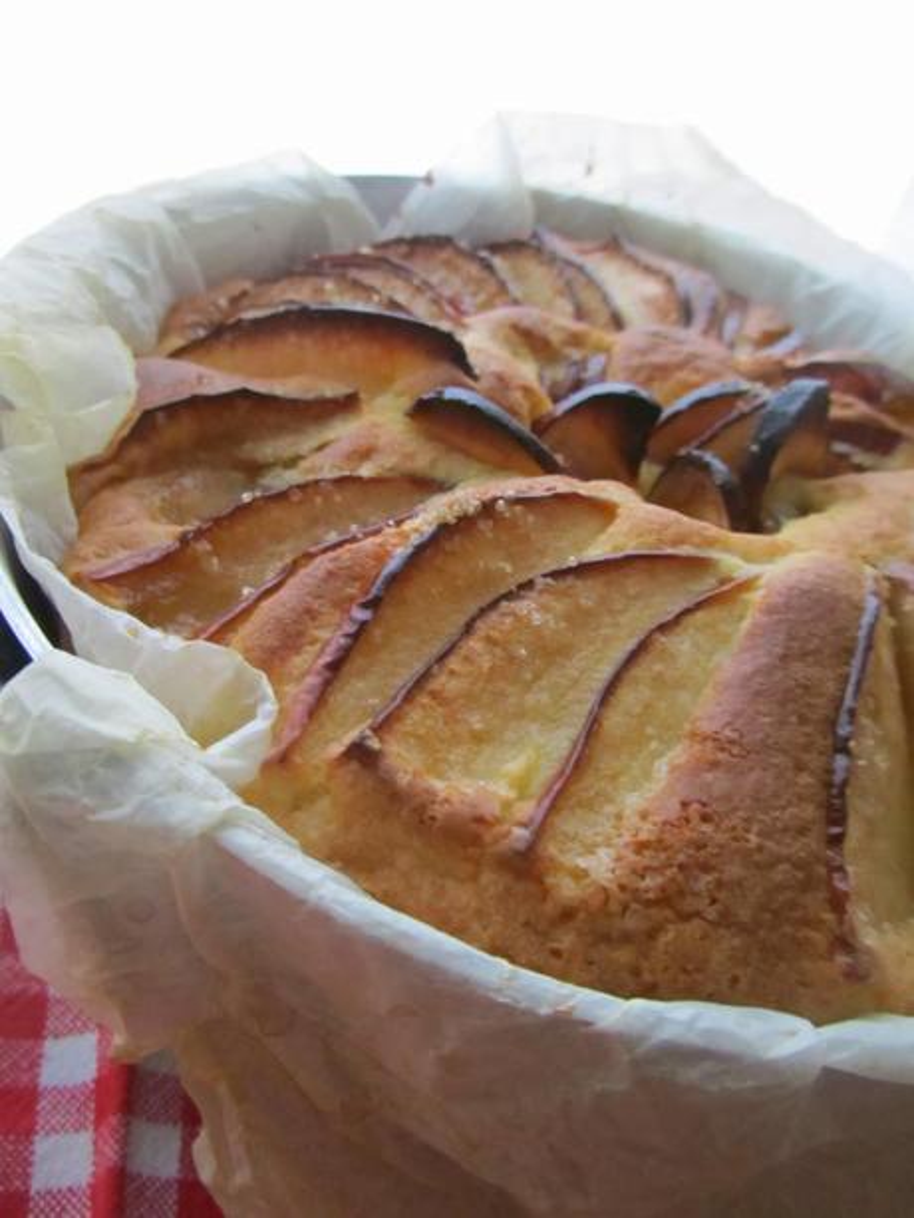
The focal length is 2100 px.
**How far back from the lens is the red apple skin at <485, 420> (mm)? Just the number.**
399

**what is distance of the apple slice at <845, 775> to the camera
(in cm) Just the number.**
33.3

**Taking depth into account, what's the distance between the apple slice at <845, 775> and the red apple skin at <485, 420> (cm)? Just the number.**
10.7

